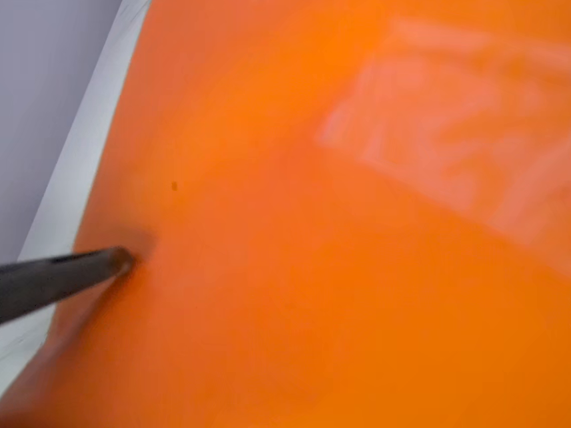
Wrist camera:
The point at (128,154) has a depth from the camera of 4.5 inches.
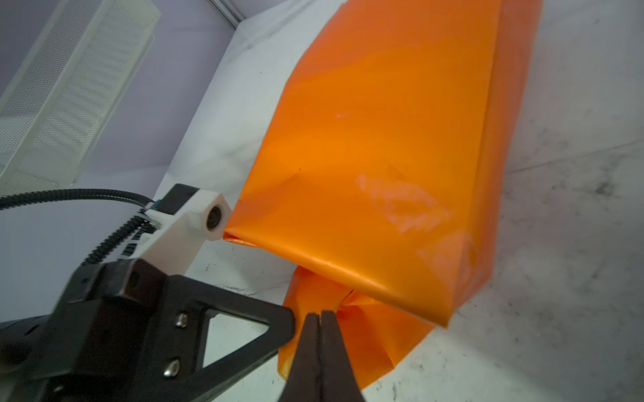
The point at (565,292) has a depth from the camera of 4.6 inches.
